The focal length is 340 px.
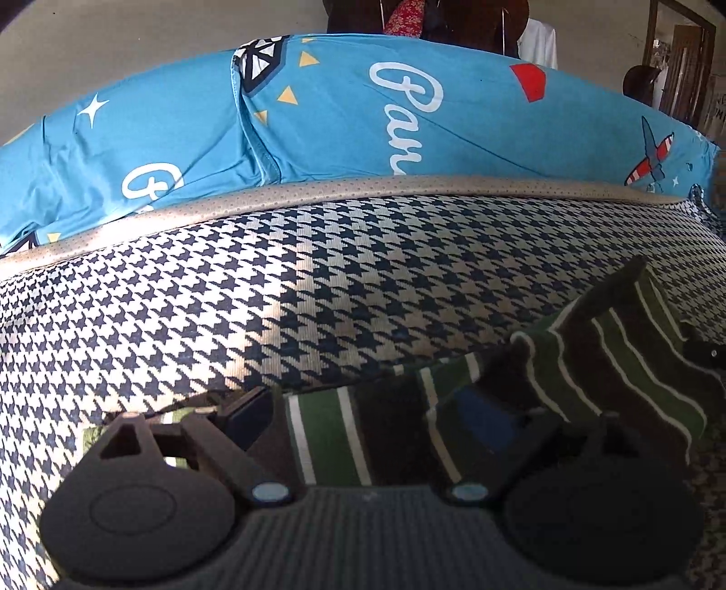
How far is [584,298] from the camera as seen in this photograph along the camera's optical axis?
215 millimetres

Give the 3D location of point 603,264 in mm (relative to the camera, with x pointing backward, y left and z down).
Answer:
(-282, -237, -48)

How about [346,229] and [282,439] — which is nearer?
[282,439]

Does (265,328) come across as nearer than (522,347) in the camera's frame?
No

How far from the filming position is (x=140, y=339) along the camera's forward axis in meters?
0.208

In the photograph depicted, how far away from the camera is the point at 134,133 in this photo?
0.256 meters

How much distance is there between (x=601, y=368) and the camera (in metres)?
0.193

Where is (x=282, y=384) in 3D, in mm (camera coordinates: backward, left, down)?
(-196, 53, 44)

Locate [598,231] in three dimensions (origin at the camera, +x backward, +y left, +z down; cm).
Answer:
(-32.1, -26.7, -9.5)

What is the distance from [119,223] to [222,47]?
3.040 ft

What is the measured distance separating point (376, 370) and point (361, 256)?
0.101m

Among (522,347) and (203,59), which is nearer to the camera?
(522,347)

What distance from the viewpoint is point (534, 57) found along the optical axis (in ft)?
3.330

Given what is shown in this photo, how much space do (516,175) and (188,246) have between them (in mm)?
381

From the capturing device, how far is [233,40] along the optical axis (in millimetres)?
781

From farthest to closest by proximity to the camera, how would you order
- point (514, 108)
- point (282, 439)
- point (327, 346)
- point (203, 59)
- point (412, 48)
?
point (514, 108) > point (412, 48) > point (203, 59) > point (327, 346) > point (282, 439)

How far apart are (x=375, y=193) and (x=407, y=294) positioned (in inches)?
5.45

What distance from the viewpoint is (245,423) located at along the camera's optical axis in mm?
115

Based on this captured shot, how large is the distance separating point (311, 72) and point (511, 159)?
0.835 feet

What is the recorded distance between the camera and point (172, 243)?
0.277m

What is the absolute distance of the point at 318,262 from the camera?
262 mm

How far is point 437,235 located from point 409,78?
181 mm

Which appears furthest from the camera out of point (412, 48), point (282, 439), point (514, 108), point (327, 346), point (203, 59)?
point (514, 108)
